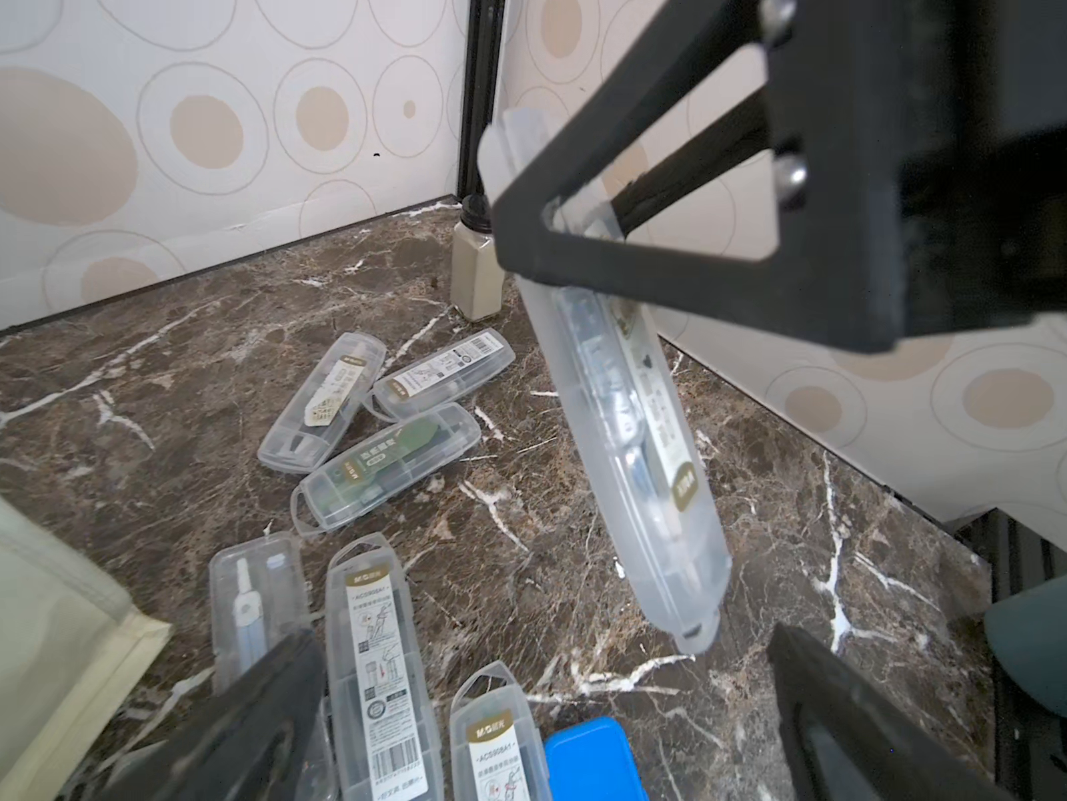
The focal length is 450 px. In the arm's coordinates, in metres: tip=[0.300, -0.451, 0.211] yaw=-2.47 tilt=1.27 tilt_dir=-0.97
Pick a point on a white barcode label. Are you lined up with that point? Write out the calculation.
White barcode label: at (481, 346)
Where the gripper would land if lowered vertically: (463, 782)
Offset right in the image ≈ -0.024 m (as if seen from straight overhead; perspective puts the point's pixel right of the landing spot)
Offset up in the image ≈ 0.293 m
Image right, in the arm's axes = (cos(yaw), sin(yaw)) = (cos(-2.47), sin(-2.47)) = (-0.783, -0.622)
Image up, in the arm's axes = (-sin(yaw), cos(yaw)) = (0.622, -0.783)
Move = offset right × image right + offset up × image up = -0.024 × (-0.783, -0.622) + 0.293 × (0.622, -0.783) = (0.201, -0.214) m
New position = tip + move = (0.300, -0.451) + (0.201, -0.214) = (0.501, -0.665) m
Length of the move = √(0.201² + (-0.214)²) = 0.294 m
Lined up (within 0.02 m)? 0.294 ≥ 0.02, so no
